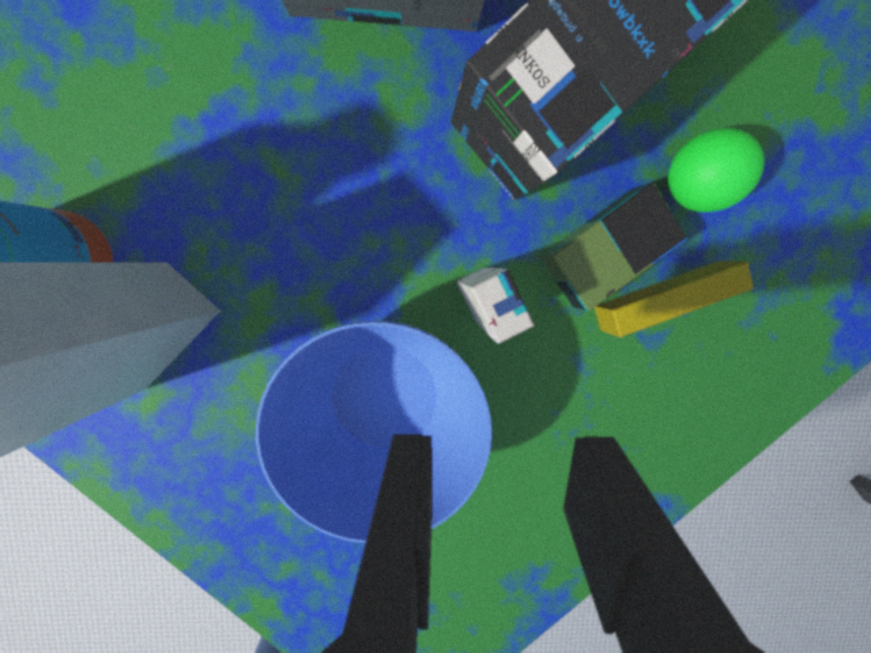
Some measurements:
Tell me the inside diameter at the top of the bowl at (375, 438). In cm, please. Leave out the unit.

10

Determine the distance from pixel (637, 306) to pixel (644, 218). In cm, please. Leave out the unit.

5

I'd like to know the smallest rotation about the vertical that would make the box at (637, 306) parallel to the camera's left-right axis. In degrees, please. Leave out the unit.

20

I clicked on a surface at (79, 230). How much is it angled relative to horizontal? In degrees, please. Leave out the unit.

89

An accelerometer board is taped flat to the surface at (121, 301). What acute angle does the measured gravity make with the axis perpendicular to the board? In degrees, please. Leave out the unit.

90

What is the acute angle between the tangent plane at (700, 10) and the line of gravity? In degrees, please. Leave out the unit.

90

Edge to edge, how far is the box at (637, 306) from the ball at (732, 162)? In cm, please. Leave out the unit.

3

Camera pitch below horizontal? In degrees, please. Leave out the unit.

80

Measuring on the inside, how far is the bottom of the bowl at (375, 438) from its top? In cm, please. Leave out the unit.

5

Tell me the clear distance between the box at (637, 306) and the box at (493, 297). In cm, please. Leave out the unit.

5

